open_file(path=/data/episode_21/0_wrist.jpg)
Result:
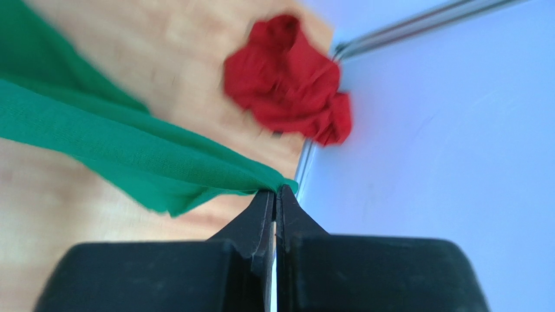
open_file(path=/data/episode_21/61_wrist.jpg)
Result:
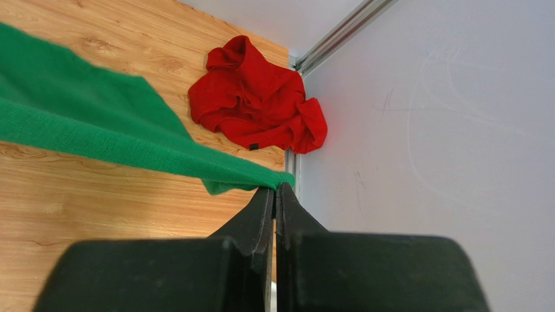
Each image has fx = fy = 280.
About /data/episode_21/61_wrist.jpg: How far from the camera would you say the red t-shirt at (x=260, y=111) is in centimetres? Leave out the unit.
50.9
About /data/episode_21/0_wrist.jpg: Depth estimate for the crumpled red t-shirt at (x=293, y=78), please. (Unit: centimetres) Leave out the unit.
46.9
